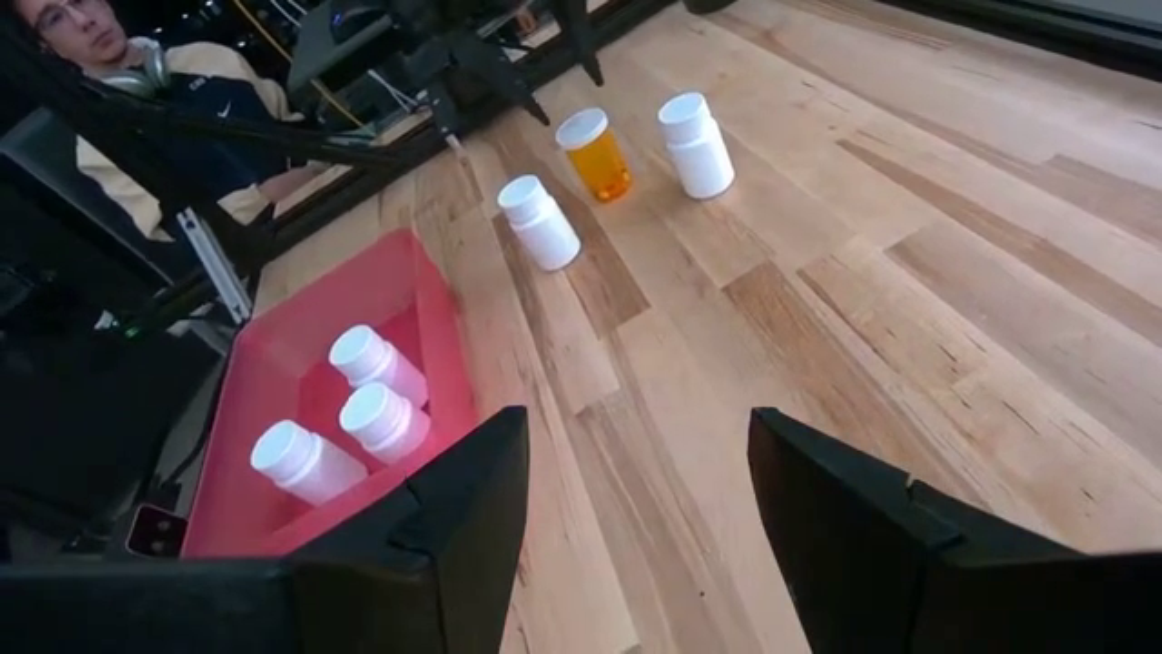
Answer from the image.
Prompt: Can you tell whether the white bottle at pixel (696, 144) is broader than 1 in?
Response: Yes.

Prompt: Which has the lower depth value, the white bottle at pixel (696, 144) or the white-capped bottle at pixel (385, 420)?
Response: The white-capped bottle.

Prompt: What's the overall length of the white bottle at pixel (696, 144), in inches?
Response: ~3.1 in.

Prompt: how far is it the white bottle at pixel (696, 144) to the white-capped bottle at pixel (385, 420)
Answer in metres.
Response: ~0.283 m.

